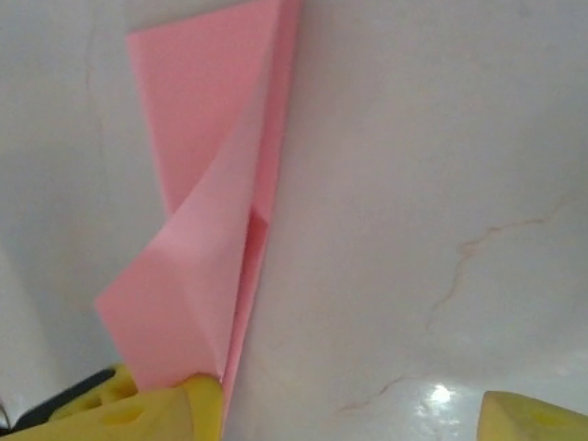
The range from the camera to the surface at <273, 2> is 0.142 m.
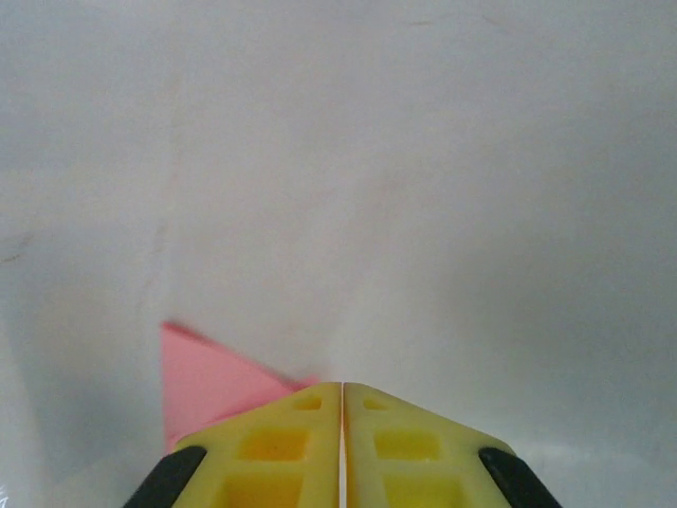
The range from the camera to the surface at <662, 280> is 0.085 m.
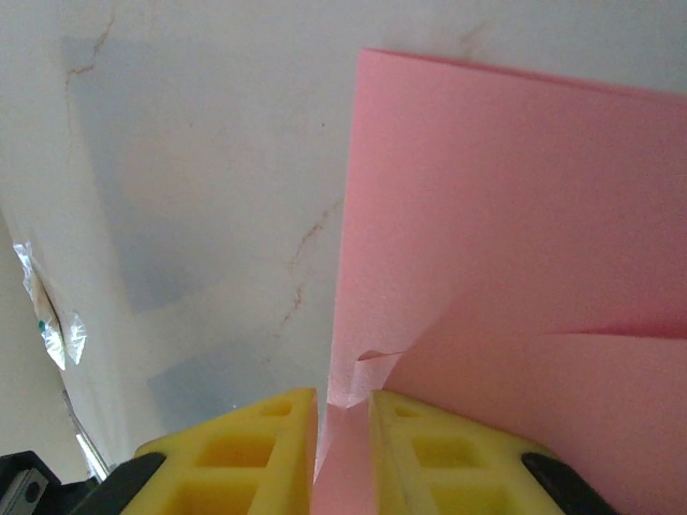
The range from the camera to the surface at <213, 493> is 0.059 m.
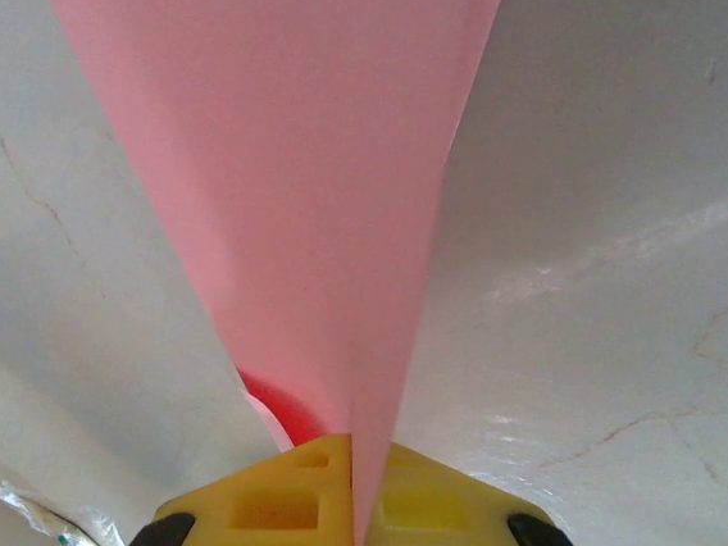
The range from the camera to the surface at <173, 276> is 0.137 m.
